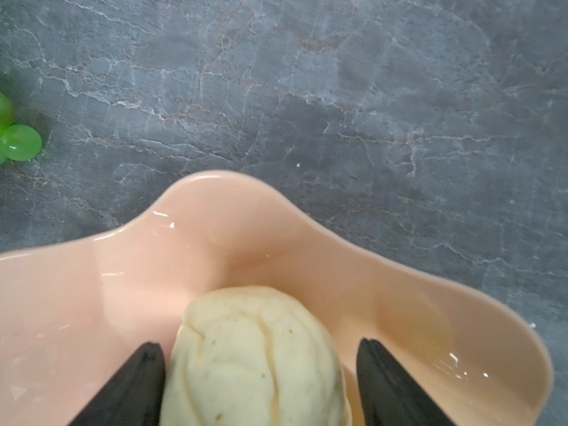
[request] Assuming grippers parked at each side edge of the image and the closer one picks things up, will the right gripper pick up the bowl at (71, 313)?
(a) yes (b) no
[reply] b
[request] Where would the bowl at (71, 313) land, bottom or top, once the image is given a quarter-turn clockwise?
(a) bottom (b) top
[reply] b
